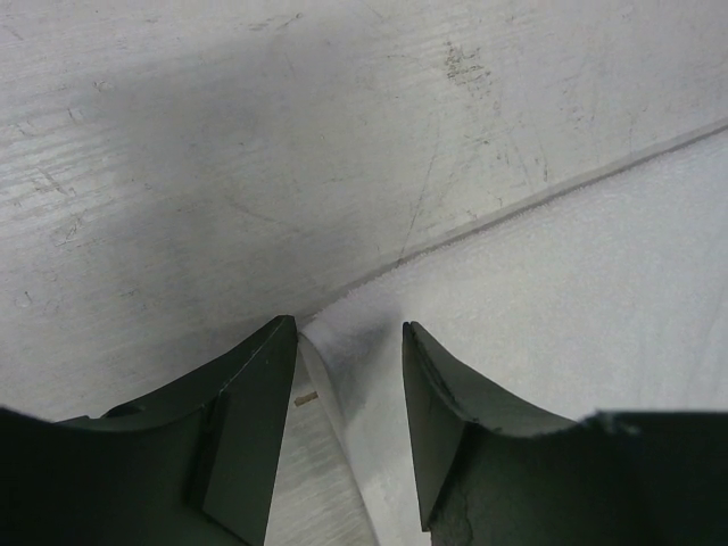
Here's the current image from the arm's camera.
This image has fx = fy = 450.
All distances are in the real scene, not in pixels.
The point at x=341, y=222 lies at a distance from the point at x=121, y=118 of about 71 millimetres.
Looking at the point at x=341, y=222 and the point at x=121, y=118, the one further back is the point at x=341, y=222.
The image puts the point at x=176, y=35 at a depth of 120 millimetres.
